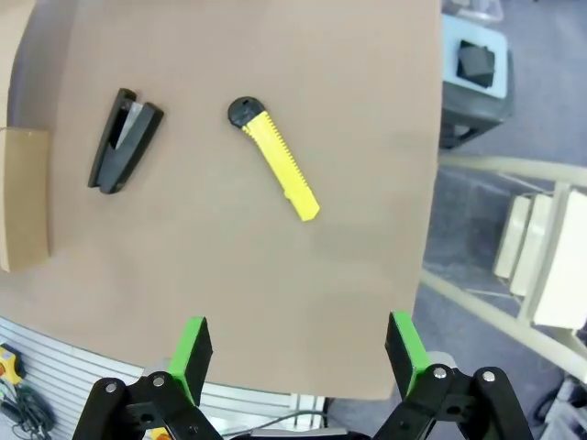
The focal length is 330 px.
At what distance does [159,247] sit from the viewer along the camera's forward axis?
0.374m

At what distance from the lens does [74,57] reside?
1.106 feet

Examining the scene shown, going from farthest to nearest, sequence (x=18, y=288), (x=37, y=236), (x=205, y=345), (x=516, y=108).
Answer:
(x=516, y=108) → (x=18, y=288) → (x=37, y=236) → (x=205, y=345)

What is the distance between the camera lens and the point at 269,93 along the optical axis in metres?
0.337

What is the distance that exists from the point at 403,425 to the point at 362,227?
290 mm

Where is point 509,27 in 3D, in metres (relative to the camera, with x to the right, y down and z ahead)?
(0.994, -0.916, 1.103)

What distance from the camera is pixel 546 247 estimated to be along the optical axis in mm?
598

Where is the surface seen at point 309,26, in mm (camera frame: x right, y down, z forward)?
(17, -221, 322)

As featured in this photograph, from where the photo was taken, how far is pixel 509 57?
2.334ft

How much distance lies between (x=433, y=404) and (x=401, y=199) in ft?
0.955

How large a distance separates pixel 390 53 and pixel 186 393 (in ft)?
1.189

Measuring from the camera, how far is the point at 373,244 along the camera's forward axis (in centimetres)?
35.9

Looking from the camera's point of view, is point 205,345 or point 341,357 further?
point 341,357

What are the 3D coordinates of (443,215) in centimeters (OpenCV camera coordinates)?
(59.9, -4.3, 124.3)

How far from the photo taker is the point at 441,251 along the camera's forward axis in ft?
4.163

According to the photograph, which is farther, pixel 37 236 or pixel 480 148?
pixel 480 148

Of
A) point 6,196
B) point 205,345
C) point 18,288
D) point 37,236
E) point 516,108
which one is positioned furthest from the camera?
point 516,108

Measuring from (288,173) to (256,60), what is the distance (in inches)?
5.22

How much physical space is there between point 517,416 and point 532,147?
155.9 centimetres

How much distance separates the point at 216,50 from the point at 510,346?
1723 millimetres

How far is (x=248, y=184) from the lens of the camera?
0.356 meters

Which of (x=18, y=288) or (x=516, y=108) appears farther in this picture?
(x=516, y=108)

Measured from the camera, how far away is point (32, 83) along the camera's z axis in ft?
1.135
